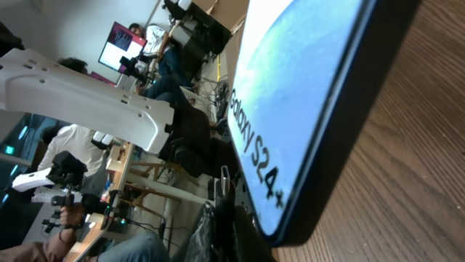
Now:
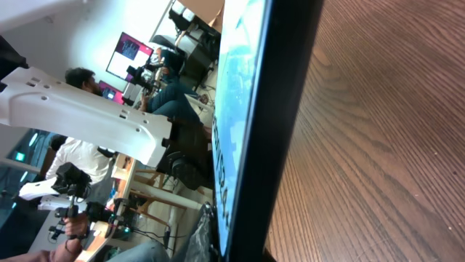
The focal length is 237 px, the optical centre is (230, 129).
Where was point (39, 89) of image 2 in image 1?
[37, 72]
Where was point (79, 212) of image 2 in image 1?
[75, 202]
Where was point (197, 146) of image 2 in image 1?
[200, 133]
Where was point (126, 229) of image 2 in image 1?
[123, 221]
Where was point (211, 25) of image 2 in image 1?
[208, 13]
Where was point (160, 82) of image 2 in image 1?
[154, 74]
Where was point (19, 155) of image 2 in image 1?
[8, 148]
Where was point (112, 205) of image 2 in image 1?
[107, 197]
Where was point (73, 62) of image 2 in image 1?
[64, 52]
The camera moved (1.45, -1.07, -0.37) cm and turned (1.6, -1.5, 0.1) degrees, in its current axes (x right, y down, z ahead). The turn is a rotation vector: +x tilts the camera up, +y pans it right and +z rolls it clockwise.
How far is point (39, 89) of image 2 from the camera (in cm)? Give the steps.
Same point in image 1: (37, 72)
Lens distortion: small
Corrected for the turn = (37, 72) rotated by (-1.6, 1.5, -0.1) degrees = (48, 80)
Parallax in x = 48 - 39 = 9 px, too small to triangulate
Estimated depth ~ 27.4 cm
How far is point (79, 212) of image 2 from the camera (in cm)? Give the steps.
Same point in image 1: (75, 202)
Lens distortion: small
Corrected for the turn = (75, 202) rotated by (-1.6, 1.5, -0.1) degrees = (83, 208)
Parallax in x = 83 - 79 = 4 px, too small to triangulate
Estimated depth ~ 113.2 cm
